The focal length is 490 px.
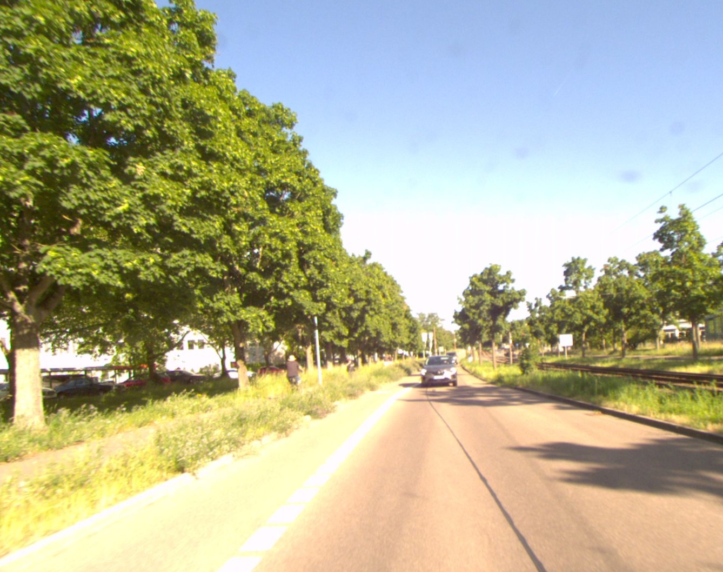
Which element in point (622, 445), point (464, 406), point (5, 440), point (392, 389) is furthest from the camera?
point (392, 389)

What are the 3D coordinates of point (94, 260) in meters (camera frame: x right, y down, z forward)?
(-4.84, -0.39, 10.14)

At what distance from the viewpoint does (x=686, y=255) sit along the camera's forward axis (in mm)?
26993

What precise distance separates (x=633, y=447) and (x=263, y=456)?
6.47 m

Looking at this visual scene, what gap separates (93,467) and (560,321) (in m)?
62.3

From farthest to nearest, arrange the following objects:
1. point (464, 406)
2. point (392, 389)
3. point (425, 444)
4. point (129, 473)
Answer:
point (392, 389) → point (464, 406) → point (425, 444) → point (129, 473)

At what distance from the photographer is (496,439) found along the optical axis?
889 centimetres

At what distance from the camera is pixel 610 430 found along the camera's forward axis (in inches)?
354

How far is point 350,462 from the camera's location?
25.8ft

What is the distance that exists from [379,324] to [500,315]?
1277cm

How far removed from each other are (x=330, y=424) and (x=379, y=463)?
5363 mm

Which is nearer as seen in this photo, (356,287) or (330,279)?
(330,279)

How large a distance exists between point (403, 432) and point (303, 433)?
245cm

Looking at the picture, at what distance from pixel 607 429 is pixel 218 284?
18100 millimetres

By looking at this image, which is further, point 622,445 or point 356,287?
point 356,287

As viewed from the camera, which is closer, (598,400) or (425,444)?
(425,444)

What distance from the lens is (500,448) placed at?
26.5ft

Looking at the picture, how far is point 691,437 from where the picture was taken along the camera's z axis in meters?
7.35

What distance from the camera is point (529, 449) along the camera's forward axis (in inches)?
306

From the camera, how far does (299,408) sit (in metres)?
13.1

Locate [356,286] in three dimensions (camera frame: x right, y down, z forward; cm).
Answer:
(-4, 16, 3309)

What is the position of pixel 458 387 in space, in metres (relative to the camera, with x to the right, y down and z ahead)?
(4.78, 4.88, 22.83)

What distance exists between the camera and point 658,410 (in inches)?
397
